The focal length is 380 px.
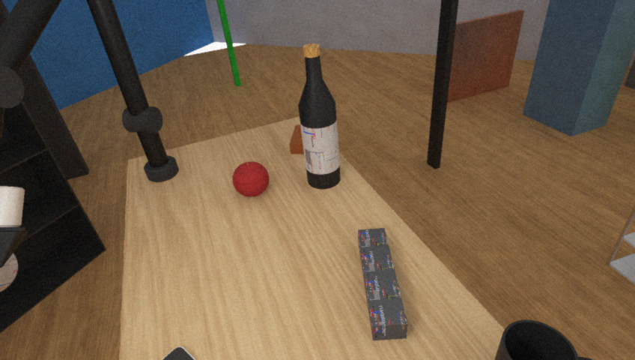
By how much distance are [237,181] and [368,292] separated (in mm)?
381

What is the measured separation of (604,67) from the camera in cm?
208.1

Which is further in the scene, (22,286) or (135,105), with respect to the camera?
(22,286)

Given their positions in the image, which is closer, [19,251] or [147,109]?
[147,109]

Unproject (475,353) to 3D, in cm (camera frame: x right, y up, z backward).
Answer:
(21.1, -23.1, -50.7)

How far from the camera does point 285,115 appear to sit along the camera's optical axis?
9.502 feet

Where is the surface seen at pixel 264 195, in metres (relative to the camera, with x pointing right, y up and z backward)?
(-0.117, -0.034, -0.843)

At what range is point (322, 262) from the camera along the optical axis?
2.177 feet

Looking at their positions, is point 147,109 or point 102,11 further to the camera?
point 147,109

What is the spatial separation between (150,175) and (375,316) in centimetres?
64.8

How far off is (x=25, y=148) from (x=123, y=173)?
0.897m

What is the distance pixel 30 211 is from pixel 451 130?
233.2 centimetres

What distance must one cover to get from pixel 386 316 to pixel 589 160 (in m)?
2.111

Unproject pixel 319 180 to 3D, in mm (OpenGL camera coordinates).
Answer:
(4, -1, -830)

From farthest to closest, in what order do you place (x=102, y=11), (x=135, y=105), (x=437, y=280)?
(x=135, y=105)
(x=102, y=11)
(x=437, y=280)

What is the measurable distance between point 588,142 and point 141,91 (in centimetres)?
241.8

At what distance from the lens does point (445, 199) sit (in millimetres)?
1909

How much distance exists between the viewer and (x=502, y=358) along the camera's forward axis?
16.18 inches

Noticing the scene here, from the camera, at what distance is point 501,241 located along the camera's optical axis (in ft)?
5.405

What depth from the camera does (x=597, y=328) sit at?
1.284m

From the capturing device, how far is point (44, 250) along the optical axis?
5.932 feet

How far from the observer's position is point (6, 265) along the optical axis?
54.0cm

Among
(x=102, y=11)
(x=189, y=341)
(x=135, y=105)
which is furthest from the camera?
(x=135, y=105)
